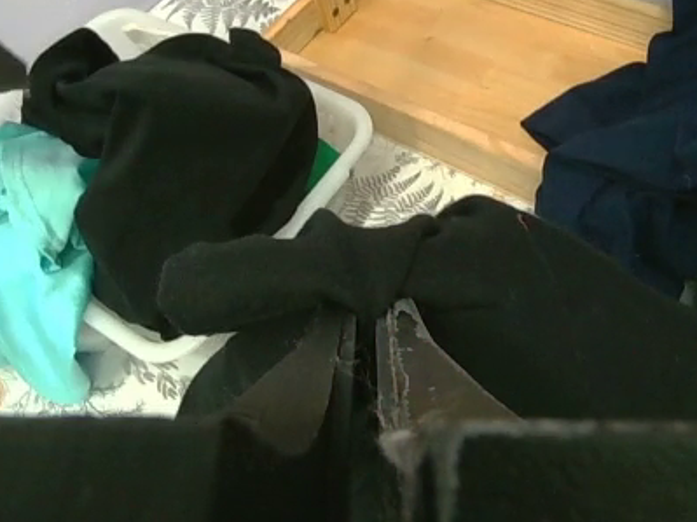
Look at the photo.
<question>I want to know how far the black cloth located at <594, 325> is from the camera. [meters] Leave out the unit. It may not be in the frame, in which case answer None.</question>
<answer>0.157</answer>
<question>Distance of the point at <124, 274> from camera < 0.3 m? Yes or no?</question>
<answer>no</answer>
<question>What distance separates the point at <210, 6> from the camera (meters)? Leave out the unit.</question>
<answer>0.839</answer>
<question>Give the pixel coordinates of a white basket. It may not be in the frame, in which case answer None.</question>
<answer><353, 119></answer>
